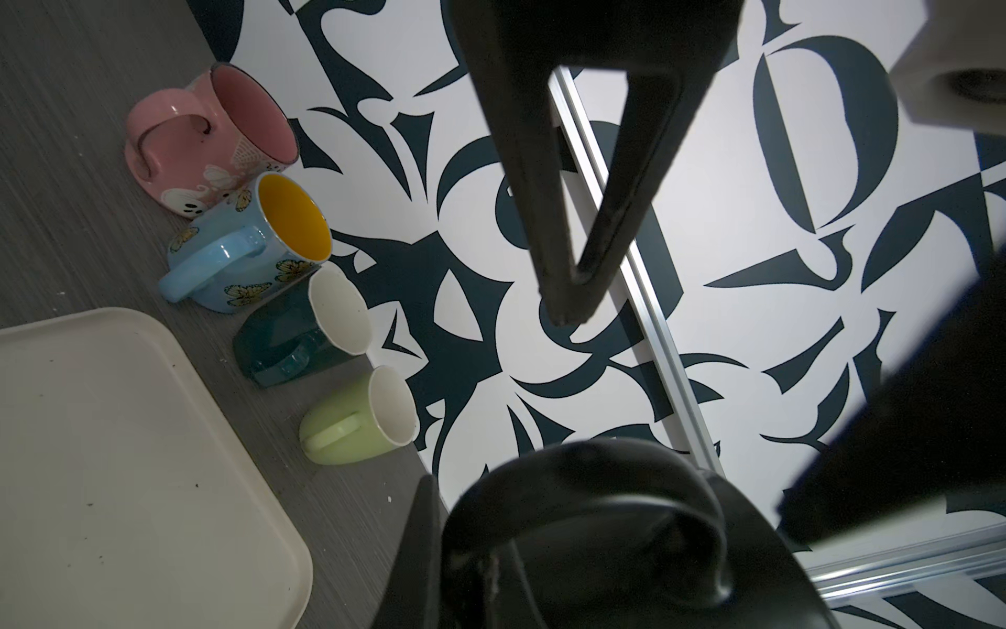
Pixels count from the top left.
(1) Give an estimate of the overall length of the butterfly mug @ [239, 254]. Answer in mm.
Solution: 146 millimeters
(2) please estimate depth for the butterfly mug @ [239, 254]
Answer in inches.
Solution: 10.5 inches
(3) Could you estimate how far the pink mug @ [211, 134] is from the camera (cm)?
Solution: 28.8 centimeters
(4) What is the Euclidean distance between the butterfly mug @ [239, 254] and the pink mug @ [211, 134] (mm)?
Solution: 105 millimeters
